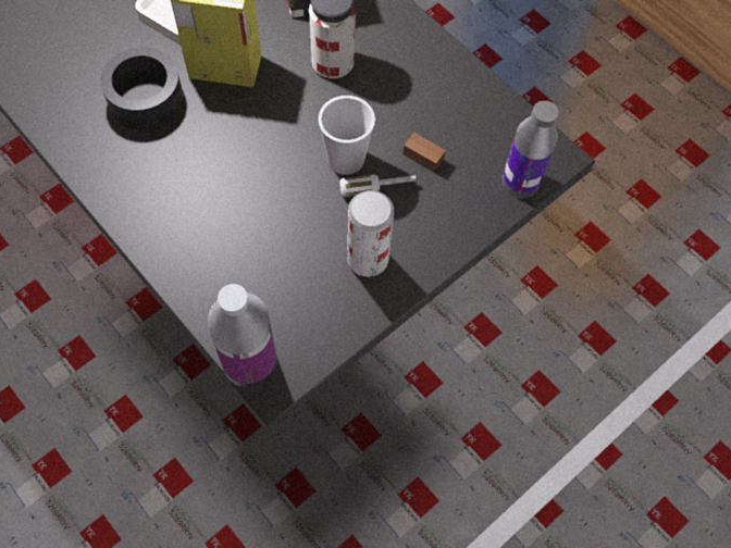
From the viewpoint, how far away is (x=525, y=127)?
1.090 meters

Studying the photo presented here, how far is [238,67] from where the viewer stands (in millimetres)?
1230

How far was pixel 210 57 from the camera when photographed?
1218mm

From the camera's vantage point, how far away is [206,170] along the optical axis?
120.6 centimetres

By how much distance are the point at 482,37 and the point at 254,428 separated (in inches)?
46.26

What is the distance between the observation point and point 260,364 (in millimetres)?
1023

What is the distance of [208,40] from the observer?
118.7 cm

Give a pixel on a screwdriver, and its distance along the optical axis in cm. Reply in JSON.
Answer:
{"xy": [368, 184], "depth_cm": 117.6}

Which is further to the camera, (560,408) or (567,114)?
(567,114)

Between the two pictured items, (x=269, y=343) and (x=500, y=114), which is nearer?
(x=269, y=343)

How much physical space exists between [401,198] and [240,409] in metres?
0.854

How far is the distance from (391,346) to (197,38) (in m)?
0.947

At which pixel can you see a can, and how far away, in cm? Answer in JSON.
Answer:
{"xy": [369, 233], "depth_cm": 103.3}

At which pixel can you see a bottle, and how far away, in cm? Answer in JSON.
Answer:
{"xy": [243, 336], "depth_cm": 94.6}

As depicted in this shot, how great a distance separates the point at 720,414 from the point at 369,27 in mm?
1163

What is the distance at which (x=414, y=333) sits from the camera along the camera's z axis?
197.3 cm

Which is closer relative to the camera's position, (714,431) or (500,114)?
(500,114)

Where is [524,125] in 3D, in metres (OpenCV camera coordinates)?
(0.194, -0.181, 1.094)

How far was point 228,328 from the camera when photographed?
0.939 metres

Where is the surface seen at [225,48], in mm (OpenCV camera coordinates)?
(-188, -303, 1196)
